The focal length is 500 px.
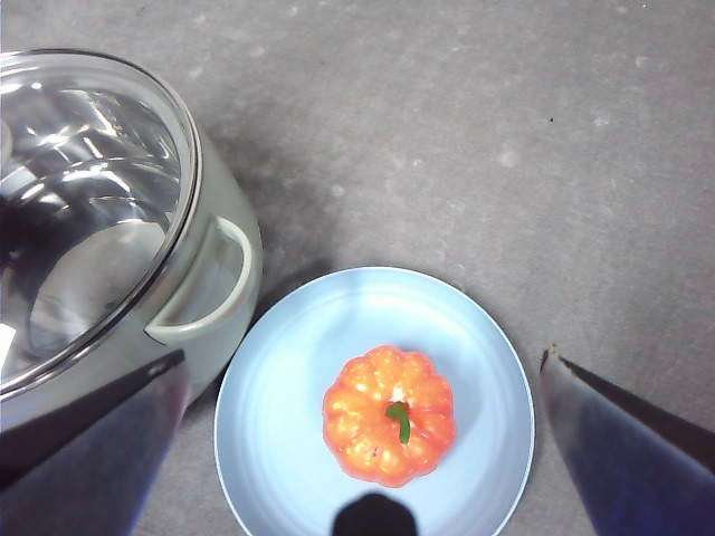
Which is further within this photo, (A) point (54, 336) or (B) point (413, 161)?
(B) point (413, 161)

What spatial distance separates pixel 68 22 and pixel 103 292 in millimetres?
362

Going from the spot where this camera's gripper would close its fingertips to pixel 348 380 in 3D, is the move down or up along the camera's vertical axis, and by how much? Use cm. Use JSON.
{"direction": "down", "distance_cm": 4.1}

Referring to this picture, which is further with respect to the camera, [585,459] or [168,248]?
[168,248]

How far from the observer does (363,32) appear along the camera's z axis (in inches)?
20.04

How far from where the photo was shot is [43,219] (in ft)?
1.25

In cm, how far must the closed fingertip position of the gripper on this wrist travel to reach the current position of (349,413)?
16.2

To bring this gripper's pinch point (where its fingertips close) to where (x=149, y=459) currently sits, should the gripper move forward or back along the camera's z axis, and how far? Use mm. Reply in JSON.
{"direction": "back", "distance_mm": 26}

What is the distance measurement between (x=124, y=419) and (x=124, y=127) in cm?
29.8

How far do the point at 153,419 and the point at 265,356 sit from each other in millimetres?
251

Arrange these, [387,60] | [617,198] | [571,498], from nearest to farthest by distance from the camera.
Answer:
[571,498], [617,198], [387,60]

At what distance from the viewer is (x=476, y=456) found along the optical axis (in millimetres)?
322

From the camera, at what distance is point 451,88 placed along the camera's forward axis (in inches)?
18.30

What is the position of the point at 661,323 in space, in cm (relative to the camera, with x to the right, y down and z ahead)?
(20.4, 3.9, 34.9)

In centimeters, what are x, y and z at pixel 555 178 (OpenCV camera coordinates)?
(15.4, -7.2, 41.0)

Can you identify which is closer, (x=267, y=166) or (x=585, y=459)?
(x=585, y=459)

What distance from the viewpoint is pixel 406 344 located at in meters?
0.36

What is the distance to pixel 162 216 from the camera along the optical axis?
398 mm

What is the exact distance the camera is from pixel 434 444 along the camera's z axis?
0.28 meters

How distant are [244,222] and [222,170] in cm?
3.5

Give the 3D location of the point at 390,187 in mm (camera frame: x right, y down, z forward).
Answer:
(20, -67, 422)

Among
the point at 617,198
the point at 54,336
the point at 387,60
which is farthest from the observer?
the point at 387,60

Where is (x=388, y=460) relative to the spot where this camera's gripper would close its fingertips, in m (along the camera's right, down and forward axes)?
(0.012, 0.080, 0.141)

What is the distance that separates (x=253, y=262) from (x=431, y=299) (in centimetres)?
14.4

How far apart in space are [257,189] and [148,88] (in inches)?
5.28

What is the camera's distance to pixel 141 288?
9.48 inches

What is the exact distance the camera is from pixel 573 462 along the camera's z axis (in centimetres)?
11.4
